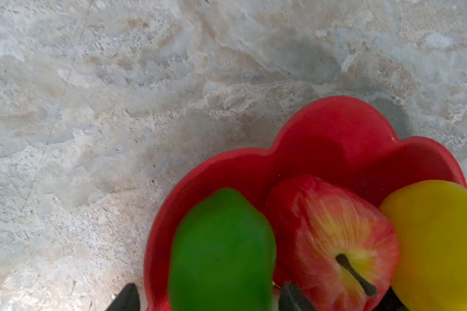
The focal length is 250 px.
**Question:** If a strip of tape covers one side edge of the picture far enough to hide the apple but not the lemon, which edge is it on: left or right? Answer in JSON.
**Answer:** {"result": "left"}

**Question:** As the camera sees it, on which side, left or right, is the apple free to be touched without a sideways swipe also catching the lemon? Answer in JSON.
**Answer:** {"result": "left"}

